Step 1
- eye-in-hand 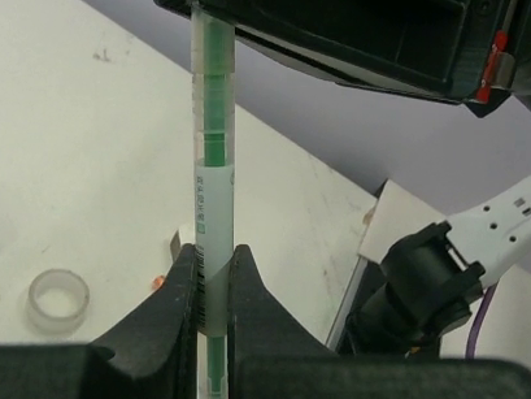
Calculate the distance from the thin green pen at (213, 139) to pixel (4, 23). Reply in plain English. Looks like 66 centimeters.
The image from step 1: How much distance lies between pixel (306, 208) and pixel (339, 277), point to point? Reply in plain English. Roughly 11 centimeters.
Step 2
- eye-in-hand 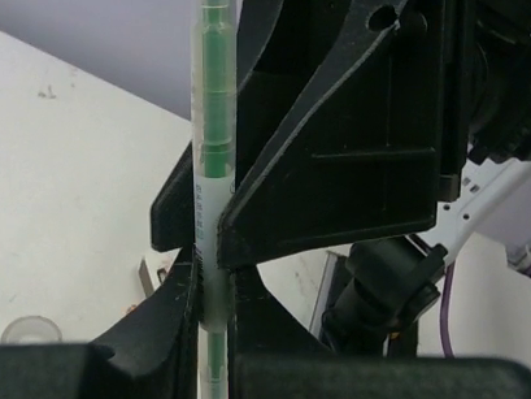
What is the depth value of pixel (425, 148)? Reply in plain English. I'd estimate 15 centimeters.
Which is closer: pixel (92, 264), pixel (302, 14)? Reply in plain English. Closer: pixel (302, 14)
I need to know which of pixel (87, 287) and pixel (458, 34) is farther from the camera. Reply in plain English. Pixel (87, 287) lies farther out.
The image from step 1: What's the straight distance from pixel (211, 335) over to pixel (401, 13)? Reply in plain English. Somewhere around 10 centimeters.
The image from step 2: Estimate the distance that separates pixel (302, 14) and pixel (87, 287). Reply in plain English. Approximately 39 centimeters.
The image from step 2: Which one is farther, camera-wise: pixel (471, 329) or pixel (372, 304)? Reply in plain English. The farther one is pixel (471, 329).
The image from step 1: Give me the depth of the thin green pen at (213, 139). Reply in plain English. About 13 centimeters.
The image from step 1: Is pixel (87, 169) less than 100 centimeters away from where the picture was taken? yes
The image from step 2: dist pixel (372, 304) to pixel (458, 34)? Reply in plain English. Best guess: 38 centimeters.
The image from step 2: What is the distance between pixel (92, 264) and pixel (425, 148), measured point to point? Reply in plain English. It's about 43 centimeters.
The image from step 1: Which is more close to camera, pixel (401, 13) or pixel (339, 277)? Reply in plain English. The closer one is pixel (401, 13).
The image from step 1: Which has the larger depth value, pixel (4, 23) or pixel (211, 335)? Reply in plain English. pixel (4, 23)
